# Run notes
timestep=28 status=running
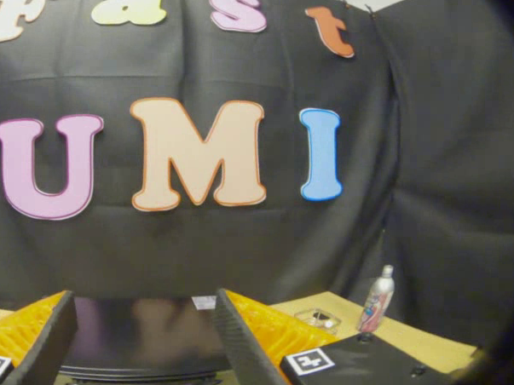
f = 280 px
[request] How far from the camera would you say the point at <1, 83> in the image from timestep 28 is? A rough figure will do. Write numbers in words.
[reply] Eighteen inches.
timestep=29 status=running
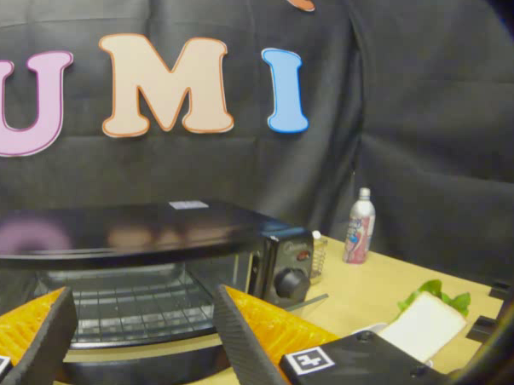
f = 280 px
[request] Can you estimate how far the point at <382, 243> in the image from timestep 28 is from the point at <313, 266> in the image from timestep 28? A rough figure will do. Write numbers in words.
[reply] Sixteen inches.
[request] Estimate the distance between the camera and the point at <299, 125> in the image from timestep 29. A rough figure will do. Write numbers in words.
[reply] Thirty-seven inches.
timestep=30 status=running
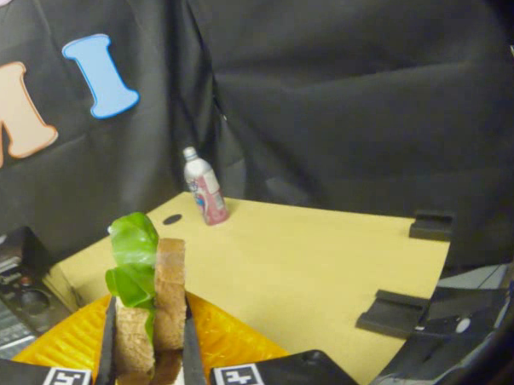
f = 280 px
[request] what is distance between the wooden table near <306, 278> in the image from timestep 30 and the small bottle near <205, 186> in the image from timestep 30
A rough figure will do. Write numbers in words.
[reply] Twelve inches.
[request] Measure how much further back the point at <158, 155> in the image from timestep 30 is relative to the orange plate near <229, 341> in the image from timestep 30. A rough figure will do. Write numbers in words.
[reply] Thirty inches.
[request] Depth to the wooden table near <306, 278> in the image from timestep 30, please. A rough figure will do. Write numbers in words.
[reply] Fifteen inches.
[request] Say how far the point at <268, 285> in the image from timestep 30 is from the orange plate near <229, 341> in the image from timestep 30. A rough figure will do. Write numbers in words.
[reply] Twelve inches.
